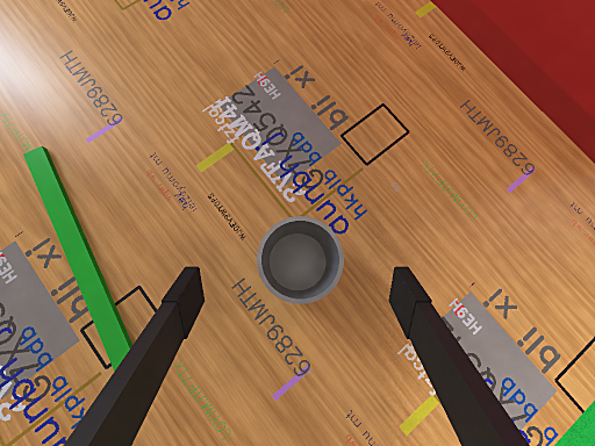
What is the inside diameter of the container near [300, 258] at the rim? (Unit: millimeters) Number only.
59
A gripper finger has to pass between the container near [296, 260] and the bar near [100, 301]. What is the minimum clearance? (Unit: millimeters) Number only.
136
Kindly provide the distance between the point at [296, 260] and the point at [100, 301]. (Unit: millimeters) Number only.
183
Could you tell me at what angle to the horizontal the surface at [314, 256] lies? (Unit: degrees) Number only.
0
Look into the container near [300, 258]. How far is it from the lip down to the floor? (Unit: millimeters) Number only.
58
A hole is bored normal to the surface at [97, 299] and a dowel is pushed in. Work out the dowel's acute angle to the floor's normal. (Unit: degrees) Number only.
0
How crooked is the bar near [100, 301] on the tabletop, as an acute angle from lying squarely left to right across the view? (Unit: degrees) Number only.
61
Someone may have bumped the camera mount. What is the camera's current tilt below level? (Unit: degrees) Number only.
80
